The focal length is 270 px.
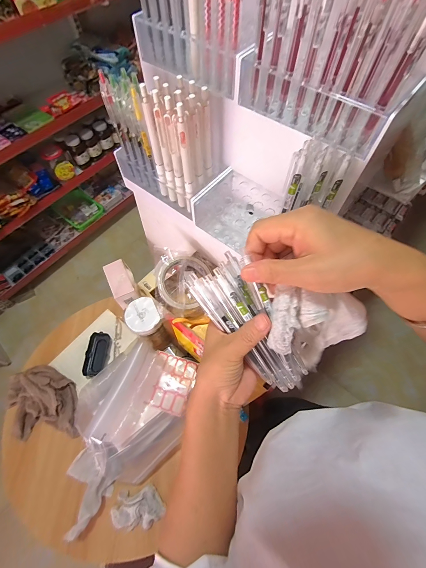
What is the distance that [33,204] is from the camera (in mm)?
1275

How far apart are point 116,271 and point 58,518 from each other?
52.3 centimetres

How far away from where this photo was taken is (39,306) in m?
1.464

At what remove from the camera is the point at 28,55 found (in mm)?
1251

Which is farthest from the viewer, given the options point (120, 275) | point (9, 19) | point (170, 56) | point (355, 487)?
point (9, 19)

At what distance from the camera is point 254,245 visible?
24.4 centimetres

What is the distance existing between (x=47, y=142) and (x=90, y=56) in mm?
451

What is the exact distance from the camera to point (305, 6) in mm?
201

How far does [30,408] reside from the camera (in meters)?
0.600

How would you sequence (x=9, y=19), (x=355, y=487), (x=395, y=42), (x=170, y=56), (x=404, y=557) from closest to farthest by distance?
(x=404, y=557)
(x=395, y=42)
(x=355, y=487)
(x=170, y=56)
(x=9, y=19)

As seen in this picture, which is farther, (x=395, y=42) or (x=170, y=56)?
(x=170, y=56)

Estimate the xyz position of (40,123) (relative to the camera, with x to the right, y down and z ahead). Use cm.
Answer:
(-75.8, -70.8, 116.6)

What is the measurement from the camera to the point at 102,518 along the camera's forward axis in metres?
0.532

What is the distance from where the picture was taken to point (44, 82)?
134.3 centimetres

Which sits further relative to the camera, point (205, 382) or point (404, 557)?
point (205, 382)

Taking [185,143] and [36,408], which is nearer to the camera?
[185,143]

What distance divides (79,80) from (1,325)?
1281 millimetres

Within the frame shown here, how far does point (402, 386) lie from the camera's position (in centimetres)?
119.9

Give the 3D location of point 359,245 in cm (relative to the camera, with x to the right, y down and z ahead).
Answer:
(11.0, -2.9, 20.1)

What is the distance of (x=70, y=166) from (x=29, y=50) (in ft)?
1.736

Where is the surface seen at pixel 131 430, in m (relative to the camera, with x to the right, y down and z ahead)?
(-0.169, 0.302, 0.541)

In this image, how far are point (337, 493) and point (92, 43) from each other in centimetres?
182.7

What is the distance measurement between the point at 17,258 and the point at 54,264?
0.572ft
